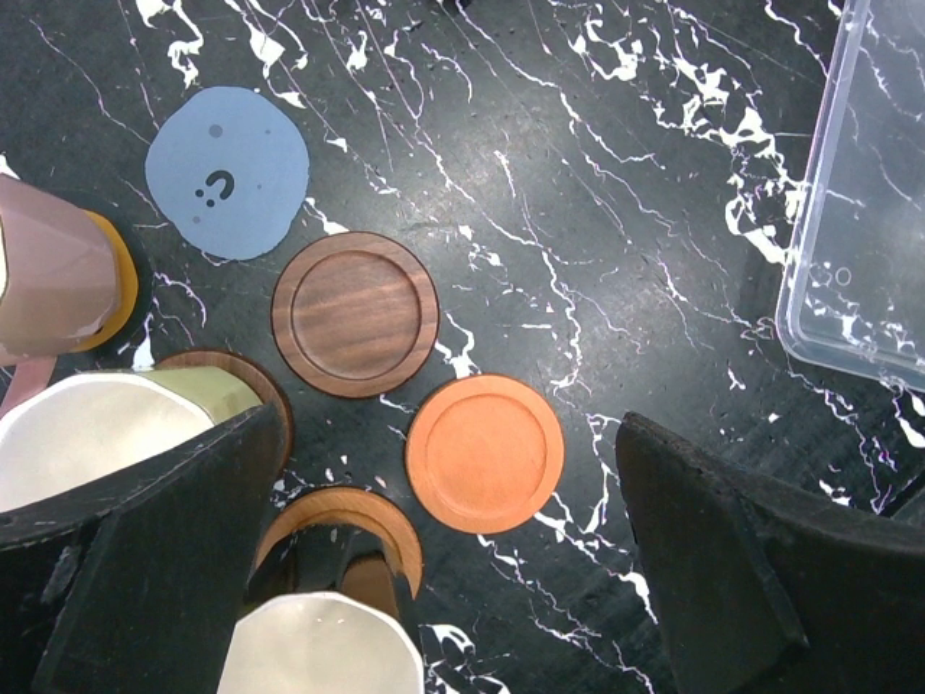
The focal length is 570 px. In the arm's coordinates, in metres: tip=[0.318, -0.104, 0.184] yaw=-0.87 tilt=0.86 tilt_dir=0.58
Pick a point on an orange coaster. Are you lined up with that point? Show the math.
Orange coaster: pixel (484, 451)
Where the gripper would land if lowered vertically: (407, 378)
Gap right in the image: about 0.043 m
Gap up in the image: about -0.041 m
Image right, in the arm's axes = (cos(yaw), sin(yaw)) = (cos(-0.87), sin(-0.87)) = (0.645, -0.764)
Image up, in the arm's axes = (-sin(yaw), cos(yaw)) = (0.764, 0.645)
Move = gap right * image right + gap up * image up = 0.043 * (0.645, -0.764) + (-0.041) * (0.764, 0.645) = (-0.004, -0.059) m
Target = tip + move = (0.318, -0.104) + (-0.004, -0.059) = (0.314, -0.163) m
Distance to move = sqrt((-0.004)^2 + (-0.059)^2) = 0.059 m
Lined up (within 0.02 m)? 0.059 >= 0.02, so no
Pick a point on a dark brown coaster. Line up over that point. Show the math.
Dark brown coaster: pixel (354, 315)
Where the gripper would land if lowered vertically: (407, 378)
Gap right in the image: about -0.029 m
Gap up in the image: about 0.034 m
Image right, in the arm's axes = (cos(yaw), sin(yaw)) = (cos(-0.87), sin(-0.87)) = (0.645, -0.764)
Image up, in the arm's axes = (-sin(yaw), cos(yaw)) = (0.764, 0.645)
Move = gap right * image right + gap up * image up = -0.029 * (0.645, -0.764) + 0.034 * (0.764, 0.645) = (0.007, 0.044) m
Target = tip + move = (0.318, -0.104) + (0.007, 0.044) = (0.325, -0.060) m
Distance to move = sqrt(0.007^2 + 0.044^2) = 0.045 m
Lined up before the move (within 0.02 m)? 0.045 >= 0.02, so no
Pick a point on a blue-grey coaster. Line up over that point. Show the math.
Blue-grey coaster: pixel (229, 171)
Where the gripper would land if lowered vertically: (407, 378)
Gap right in the image: about -0.095 m
Gap up in the image: about 0.109 m
Image right, in the arm's axes = (cos(yaw), sin(yaw)) = (cos(-0.87), sin(-0.87)) = (0.645, -0.764)
Image up, in the arm's axes = (-sin(yaw), cos(yaw)) = (0.764, 0.645)
Move = gap right * image right + gap up * image up = -0.095 * (0.645, -0.764) + 0.109 * (0.764, 0.645) = (0.022, 0.143) m
Target = tip + move = (0.318, -0.104) + (0.022, 0.143) = (0.340, 0.039) m
Distance to move = sqrt(0.022^2 + 0.143^2) = 0.145 m
Lined up before the move (within 0.02 m)? 0.145 >= 0.02, so no
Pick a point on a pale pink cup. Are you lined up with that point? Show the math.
Pale pink cup: pixel (49, 282)
Where the gripper would land if lowered vertically: (407, 378)
Gap right in the image: about -0.139 m
Gap up in the image: about 0.041 m
Image right, in the arm's axes = (cos(yaw), sin(yaw)) = (cos(-0.87), sin(-0.87)) = (0.645, -0.764)
Image up, in the arm's axes = (-sin(yaw), cos(yaw)) = (0.764, 0.645)
Move = gap right * image right + gap up * image up = -0.139 * (0.645, -0.764) + 0.041 * (0.764, 0.645) = (-0.058, 0.133) m
Target = tip + move = (0.318, -0.104) + (-0.058, 0.133) = (0.260, 0.029) m
Distance to move = sqrt((-0.058)^2 + 0.133^2) = 0.145 m
Lined up (within 0.02 m)? 0.145 >= 0.02, so no
